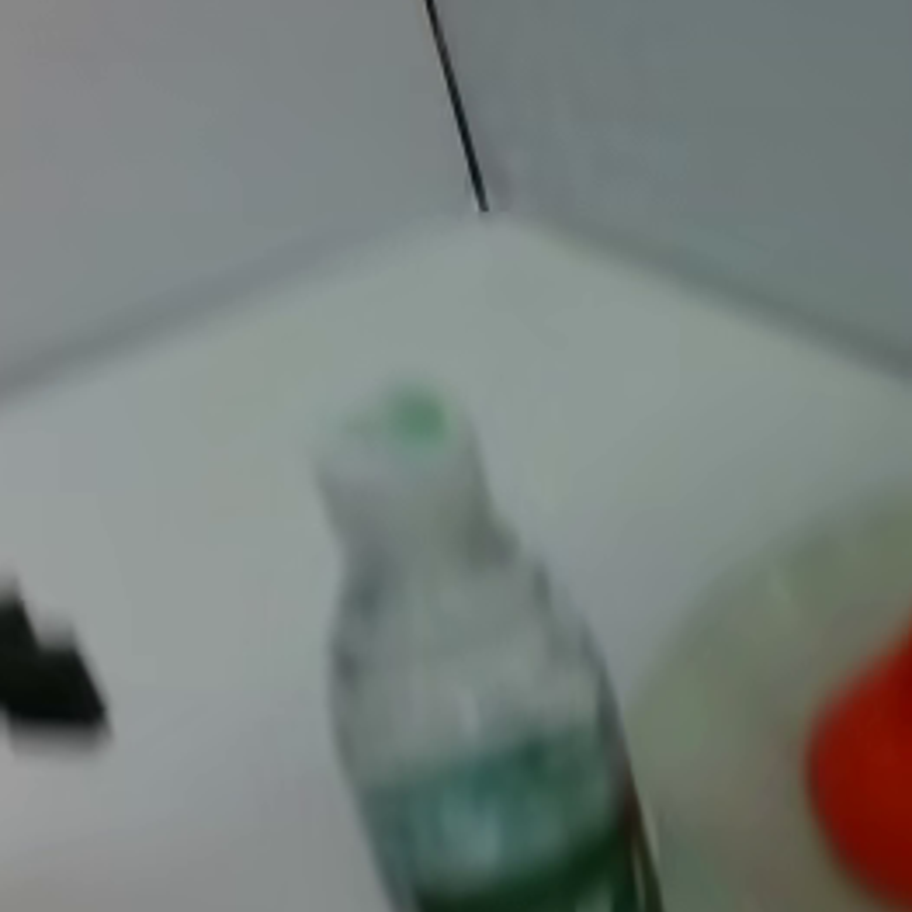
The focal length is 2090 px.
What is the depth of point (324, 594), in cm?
70.1
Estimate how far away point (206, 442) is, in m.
0.819
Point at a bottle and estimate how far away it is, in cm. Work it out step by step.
Location: (497, 775)
Opposite edges: (341, 751), (607, 685)
Size in the image = √((607 − 341)² + (751 − 685)²) = 274 px
Actual size ≈ 5.6 cm
Depth = focal length × actual size ÷ size in the image = 2090 × 5.6 ÷ 274 = 42.7 cm
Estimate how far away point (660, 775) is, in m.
0.503
